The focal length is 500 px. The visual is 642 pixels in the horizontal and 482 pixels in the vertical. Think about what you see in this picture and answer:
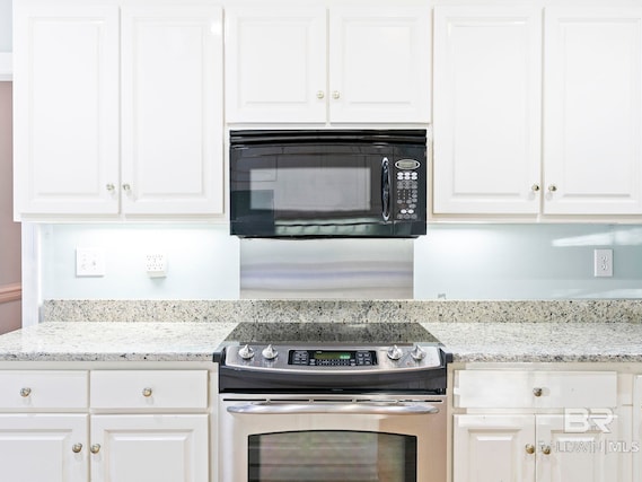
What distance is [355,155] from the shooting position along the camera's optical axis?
1895 millimetres

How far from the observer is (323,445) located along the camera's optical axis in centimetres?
164

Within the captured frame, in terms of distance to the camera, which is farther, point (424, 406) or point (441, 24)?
point (441, 24)

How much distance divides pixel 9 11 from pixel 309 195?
168cm

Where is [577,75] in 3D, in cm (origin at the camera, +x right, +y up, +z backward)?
(98, 63, -193)

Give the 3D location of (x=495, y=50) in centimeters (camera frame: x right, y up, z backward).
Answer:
(67, 73, -193)

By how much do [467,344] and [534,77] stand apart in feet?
3.43

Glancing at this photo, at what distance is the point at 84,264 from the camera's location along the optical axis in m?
2.23

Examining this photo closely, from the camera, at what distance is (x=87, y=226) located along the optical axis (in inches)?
87.9

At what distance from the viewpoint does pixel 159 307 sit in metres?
2.20

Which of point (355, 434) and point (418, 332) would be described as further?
point (418, 332)

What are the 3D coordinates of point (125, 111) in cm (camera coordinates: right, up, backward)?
(-75, 50, -192)

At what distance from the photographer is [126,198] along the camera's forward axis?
6.32 feet

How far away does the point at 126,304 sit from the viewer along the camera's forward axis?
2.19 m

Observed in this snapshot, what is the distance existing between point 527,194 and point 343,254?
78cm

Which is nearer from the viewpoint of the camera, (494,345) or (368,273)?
(494,345)

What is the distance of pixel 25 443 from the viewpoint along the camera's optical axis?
5.38 ft

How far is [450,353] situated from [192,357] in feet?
2.78

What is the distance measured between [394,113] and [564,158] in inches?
26.6

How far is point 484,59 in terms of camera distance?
193cm

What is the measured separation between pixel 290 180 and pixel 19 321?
276 centimetres
